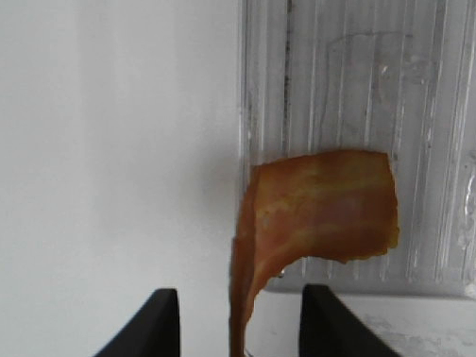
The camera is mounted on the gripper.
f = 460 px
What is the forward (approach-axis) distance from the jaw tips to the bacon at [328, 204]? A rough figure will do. Looks like 3 inches.
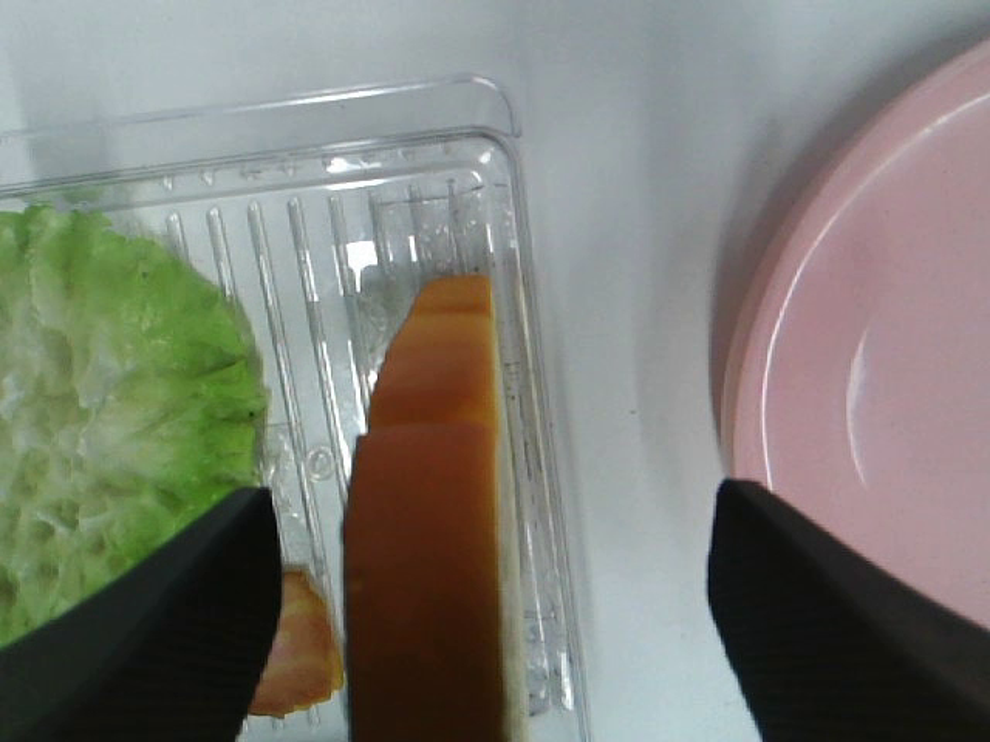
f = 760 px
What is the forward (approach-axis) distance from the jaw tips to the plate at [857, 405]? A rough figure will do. Looks like 4 inches.
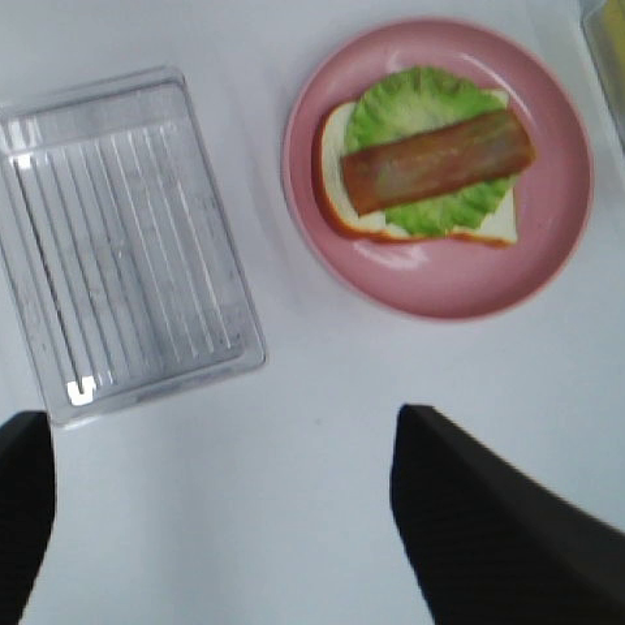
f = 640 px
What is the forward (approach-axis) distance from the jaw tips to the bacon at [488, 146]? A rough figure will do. Looks like 13 inches.
